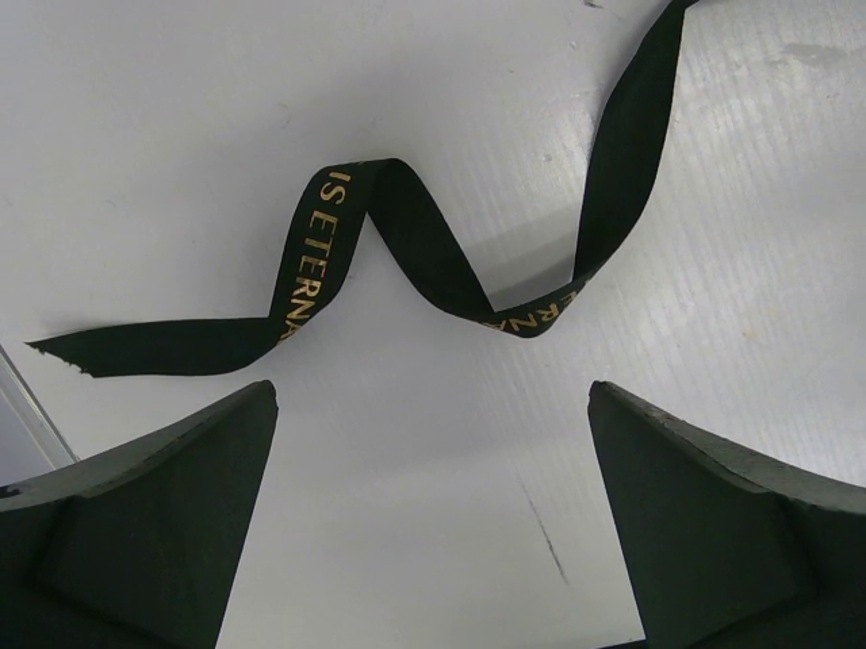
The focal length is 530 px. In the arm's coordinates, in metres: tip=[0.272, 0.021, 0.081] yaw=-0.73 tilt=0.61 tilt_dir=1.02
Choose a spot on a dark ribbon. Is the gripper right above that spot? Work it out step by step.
Dark ribbon: at (383, 189)
Where the gripper would land: (471, 351)
Error right in the picture: about -0.034 m
Error up in the picture: about 0.066 m
Picture right, in the arm's axes = (cos(yaw), sin(yaw)) = (cos(-0.73), sin(-0.73)) = (0.745, -0.667)
Picture up, in the arm's axes = (-sin(yaw), cos(yaw)) = (0.667, 0.745)
Move = error right * picture right + error up * picture up = -0.034 * (0.745, -0.667) + 0.066 * (0.667, 0.745) = (0.019, 0.072) m
Target = tip + move = (0.272, 0.021) + (0.019, 0.072) = (0.291, 0.093) m
Length of the move = sqrt(0.019^2 + 0.072^2) = 0.074 m
Lined up (within 0.02 m)? 0.074 >= 0.02, so no
